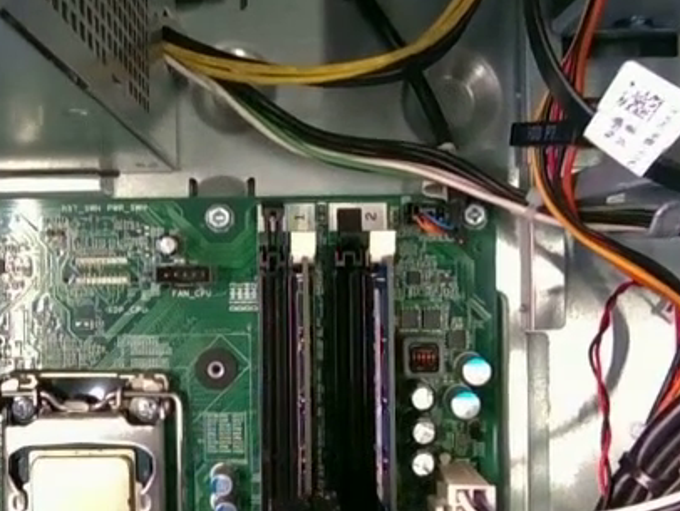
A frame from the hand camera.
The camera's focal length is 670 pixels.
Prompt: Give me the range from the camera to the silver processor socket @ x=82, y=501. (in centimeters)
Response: 17.7 cm

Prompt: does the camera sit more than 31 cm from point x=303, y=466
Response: nope

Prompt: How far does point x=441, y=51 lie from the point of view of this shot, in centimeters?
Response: 17.0 cm

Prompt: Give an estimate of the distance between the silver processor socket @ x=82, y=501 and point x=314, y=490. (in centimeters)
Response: 6.4 cm

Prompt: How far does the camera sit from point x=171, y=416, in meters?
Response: 0.184 m

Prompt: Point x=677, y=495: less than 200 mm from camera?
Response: yep

